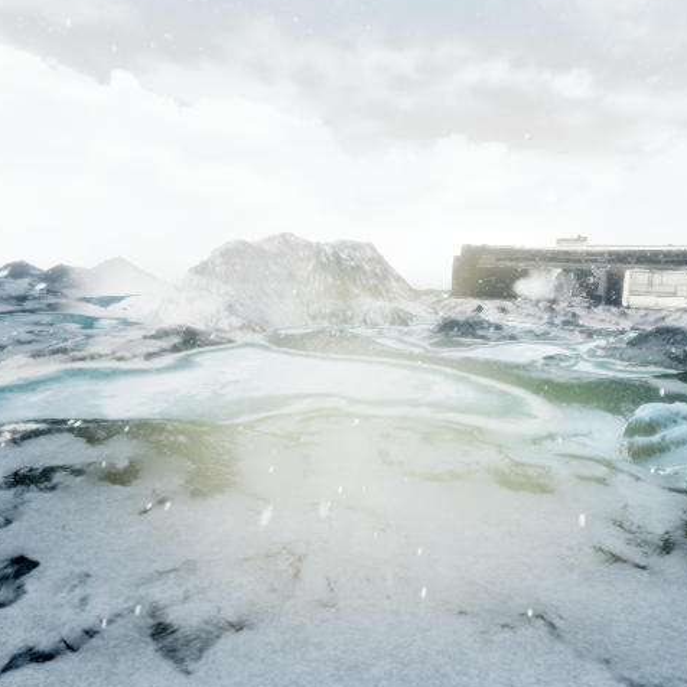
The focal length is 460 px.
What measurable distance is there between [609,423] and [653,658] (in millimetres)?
7764

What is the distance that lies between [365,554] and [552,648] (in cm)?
237

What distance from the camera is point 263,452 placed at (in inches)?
379

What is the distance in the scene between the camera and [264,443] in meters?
9.98

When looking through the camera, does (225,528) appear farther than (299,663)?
Yes

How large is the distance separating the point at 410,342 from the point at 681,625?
18.7 meters

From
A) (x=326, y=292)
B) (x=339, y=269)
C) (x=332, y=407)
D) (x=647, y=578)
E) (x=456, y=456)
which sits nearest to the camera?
(x=647, y=578)

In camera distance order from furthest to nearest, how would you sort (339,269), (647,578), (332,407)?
(339,269)
(332,407)
(647,578)

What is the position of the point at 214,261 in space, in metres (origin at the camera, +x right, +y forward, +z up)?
(-7.67, 28.56, 4.97)

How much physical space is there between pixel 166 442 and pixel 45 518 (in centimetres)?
226

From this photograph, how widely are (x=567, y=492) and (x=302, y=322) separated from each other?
2315 cm

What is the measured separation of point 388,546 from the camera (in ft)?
20.6

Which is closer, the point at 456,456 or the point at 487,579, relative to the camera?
the point at 487,579

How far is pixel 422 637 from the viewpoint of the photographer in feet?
15.6

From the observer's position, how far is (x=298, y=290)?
105 feet

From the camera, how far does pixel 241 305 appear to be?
27.4 meters

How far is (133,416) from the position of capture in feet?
42.6

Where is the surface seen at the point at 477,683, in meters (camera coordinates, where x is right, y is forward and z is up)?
(1.22, 4.20, -3.06)

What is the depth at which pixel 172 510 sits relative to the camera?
707 cm

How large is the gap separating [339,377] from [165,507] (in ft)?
34.3

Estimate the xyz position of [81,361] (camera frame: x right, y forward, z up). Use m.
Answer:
(-9.56, 18.05, -0.63)

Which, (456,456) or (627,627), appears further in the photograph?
(456,456)

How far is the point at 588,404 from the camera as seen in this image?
12.4m
